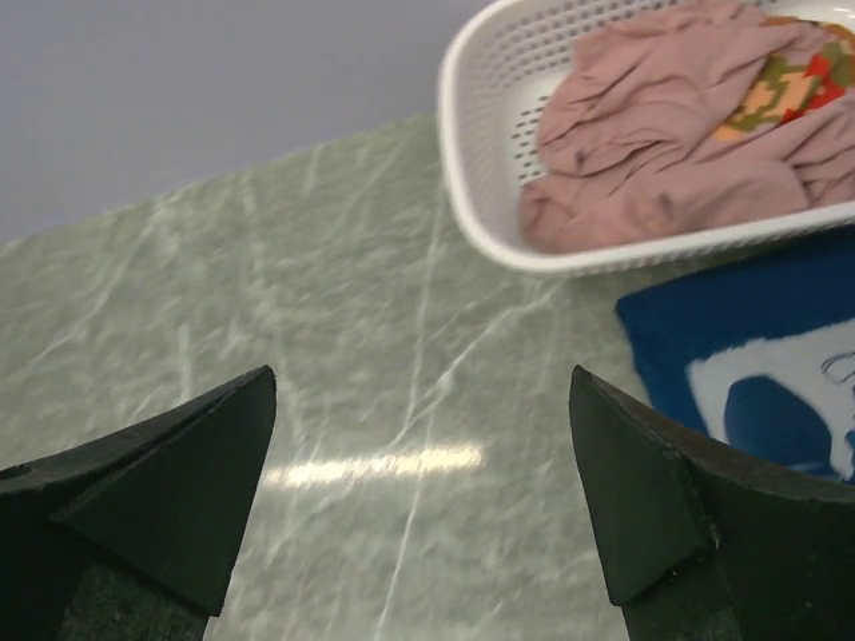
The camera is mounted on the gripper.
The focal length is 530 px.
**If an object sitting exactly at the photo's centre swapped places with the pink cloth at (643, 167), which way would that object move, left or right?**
Right

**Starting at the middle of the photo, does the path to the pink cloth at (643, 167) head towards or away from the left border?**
Away from

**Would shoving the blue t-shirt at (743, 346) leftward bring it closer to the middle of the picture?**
Yes

